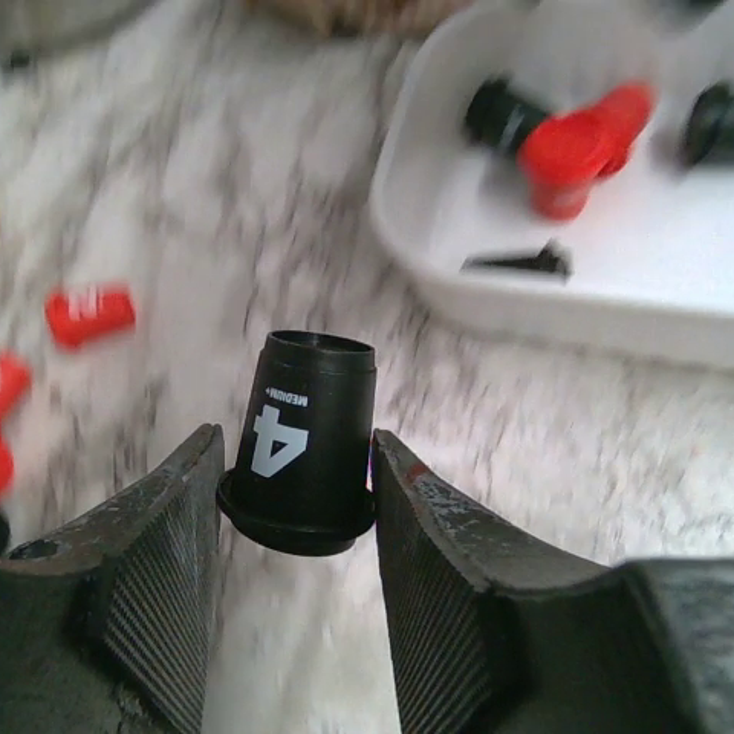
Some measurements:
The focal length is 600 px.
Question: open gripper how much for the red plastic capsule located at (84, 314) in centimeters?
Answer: 2.9

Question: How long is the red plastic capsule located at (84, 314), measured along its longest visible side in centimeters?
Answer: 4.6

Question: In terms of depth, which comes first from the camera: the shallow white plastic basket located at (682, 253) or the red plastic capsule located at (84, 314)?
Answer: shallow white plastic basket

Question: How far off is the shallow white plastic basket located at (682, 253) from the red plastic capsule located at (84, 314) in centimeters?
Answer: 29.6

